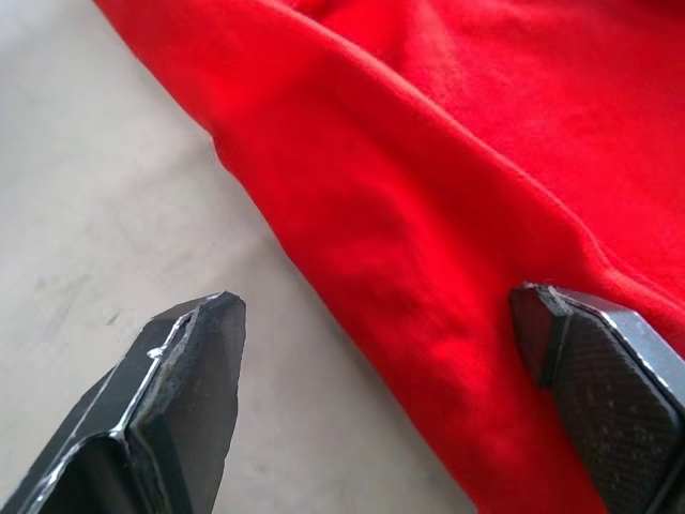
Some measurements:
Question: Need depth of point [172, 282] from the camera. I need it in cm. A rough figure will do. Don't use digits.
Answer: thirteen centimetres

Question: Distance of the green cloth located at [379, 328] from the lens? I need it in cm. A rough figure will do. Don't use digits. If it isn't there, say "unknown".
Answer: unknown

